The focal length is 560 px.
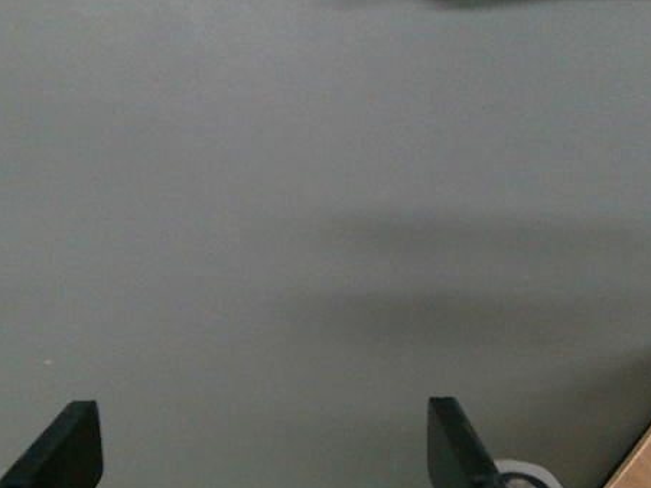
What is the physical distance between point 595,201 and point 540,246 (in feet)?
0.211

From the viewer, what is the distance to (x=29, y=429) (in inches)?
23.99

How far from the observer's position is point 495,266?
552 millimetres

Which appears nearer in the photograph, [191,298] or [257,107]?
[257,107]

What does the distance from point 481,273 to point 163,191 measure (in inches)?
12.55

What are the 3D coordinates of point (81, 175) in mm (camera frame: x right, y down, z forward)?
(-237, -67, 530)

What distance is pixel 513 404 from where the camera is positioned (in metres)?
0.593

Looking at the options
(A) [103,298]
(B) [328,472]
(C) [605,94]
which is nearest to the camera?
(C) [605,94]

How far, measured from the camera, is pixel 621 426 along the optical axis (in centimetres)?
59.9

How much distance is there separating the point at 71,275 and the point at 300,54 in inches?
12.48

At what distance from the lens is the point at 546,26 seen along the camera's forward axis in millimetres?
492

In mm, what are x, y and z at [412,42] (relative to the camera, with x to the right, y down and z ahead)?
(77, -179, 496)

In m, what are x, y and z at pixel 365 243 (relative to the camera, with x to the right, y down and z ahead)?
(0.039, -0.001, 0.546)

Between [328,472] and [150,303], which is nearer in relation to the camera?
[150,303]

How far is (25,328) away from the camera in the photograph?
576mm

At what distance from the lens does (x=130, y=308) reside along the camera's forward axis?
1.862 ft

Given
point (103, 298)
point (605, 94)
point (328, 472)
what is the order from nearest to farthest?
1. point (605, 94)
2. point (103, 298)
3. point (328, 472)

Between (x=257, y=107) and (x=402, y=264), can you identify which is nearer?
(x=257, y=107)

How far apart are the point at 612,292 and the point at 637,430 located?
0.159m

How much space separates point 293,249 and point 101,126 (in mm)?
217

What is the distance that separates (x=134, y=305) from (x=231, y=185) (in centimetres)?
16.2

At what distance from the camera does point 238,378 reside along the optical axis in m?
0.588

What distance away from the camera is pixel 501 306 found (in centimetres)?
56.4
